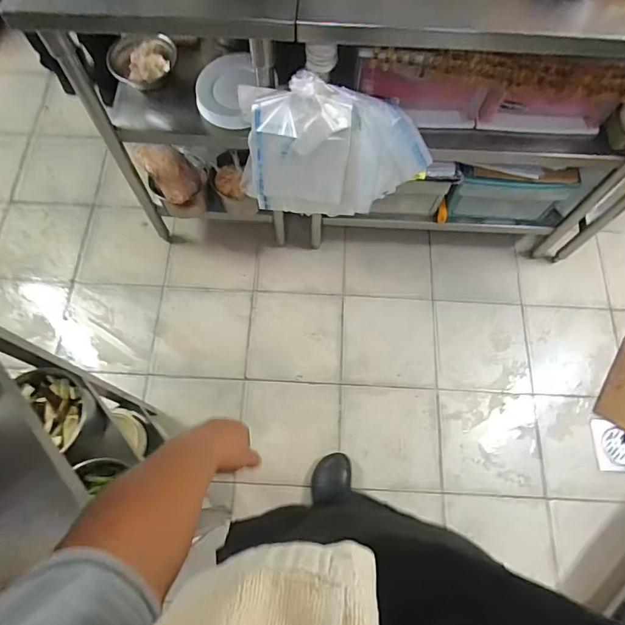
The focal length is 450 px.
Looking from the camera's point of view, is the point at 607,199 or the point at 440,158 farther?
the point at 607,199

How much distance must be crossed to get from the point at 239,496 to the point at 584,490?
3.287 ft

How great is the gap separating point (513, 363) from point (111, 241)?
56.54 inches

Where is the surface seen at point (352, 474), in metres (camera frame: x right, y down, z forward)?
(0.119, 0.484, 1.350)

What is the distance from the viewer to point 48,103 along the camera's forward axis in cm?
191.0

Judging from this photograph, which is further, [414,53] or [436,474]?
[436,474]

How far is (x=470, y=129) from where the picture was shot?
1.161 metres

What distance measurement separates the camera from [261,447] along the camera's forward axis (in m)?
1.360

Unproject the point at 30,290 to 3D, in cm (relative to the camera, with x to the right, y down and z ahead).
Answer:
(-96.2, -7.6, 153.9)

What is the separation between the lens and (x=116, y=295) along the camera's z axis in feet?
5.017

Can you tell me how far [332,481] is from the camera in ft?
4.237

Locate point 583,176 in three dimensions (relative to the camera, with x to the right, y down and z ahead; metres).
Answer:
(0.759, -0.382, 1.263)

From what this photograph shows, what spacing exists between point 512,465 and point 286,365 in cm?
75.1

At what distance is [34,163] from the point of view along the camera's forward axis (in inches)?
69.88

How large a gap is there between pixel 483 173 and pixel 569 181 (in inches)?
10.08

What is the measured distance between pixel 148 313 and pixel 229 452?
3.580 ft

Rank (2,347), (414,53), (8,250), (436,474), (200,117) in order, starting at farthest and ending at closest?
(8,250) > (436,474) > (200,117) > (414,53) > (2,347)

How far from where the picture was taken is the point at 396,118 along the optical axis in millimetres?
1034

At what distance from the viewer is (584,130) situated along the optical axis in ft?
3.817

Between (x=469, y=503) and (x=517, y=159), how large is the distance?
970 mm

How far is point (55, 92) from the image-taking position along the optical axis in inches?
75.62

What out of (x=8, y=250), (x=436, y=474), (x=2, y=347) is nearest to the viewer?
(x=2, y=347)

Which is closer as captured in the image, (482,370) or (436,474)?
(436,474)
